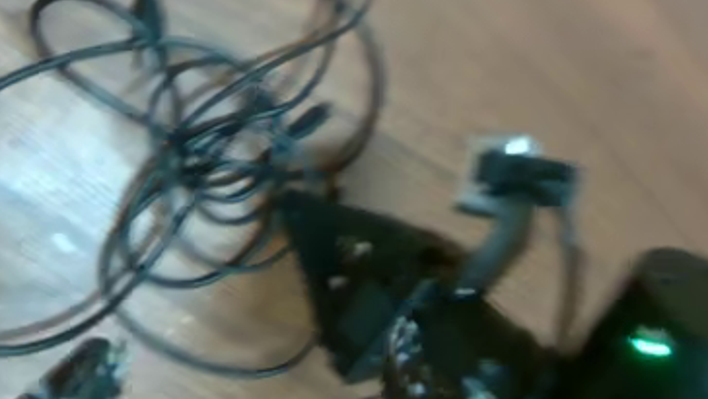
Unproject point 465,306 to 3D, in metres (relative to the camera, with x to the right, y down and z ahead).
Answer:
(0.049, 0.047, 0.298)

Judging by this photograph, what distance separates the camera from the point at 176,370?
342 millimetres

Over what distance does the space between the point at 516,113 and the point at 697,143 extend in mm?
255

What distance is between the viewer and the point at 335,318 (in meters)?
0.305

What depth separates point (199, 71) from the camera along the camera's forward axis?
347 millimetres

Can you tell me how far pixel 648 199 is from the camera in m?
0.609

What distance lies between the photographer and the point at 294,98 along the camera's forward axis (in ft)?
1.266

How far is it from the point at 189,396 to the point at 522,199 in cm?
20.3

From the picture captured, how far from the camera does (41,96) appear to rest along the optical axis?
296mm

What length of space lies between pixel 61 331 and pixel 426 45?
11.88 inches

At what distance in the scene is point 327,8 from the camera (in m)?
0.400

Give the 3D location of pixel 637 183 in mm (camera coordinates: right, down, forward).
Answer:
(246, -15, 599)

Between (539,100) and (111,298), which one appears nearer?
(111,298)

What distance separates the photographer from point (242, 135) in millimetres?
364

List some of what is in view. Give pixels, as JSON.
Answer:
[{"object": "cables", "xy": [197, 143]}]

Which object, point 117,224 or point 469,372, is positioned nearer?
point 469,372

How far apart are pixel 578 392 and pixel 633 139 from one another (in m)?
0.399

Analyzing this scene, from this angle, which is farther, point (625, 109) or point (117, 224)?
point (625, 109)
